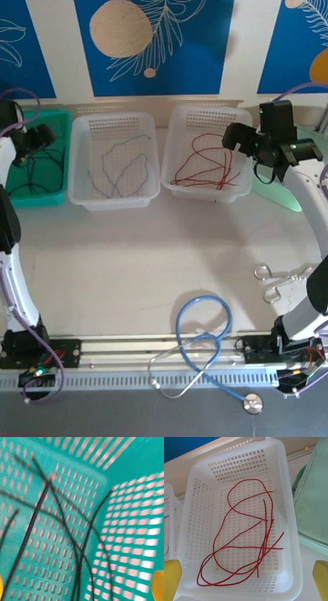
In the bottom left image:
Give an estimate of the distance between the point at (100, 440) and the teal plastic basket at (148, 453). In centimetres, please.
5.7 centimetres
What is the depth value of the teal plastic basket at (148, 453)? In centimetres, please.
18.4 centimetres
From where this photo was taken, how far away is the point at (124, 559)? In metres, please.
0.174 metres
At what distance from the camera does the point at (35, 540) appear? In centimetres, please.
19.7 centimetres
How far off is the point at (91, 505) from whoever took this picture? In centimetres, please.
23.0 centimetres
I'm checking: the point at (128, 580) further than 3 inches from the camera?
yes
